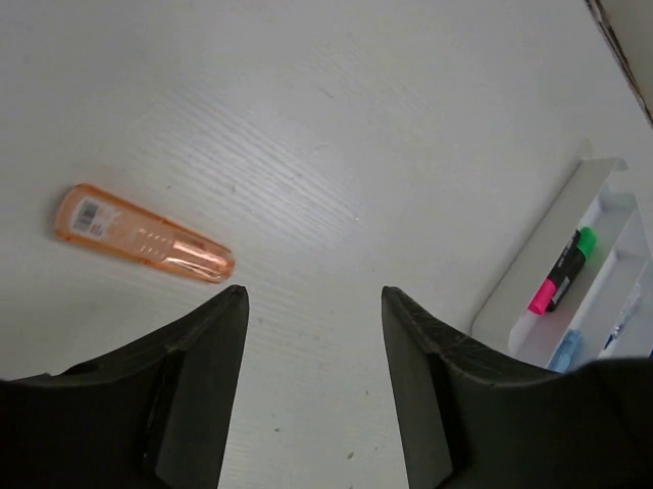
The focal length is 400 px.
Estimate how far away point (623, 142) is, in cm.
50.4
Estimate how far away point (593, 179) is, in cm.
41.0
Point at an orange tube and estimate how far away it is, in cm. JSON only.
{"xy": [98, 221], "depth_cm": 18.0}
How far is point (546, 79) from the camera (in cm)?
39.2
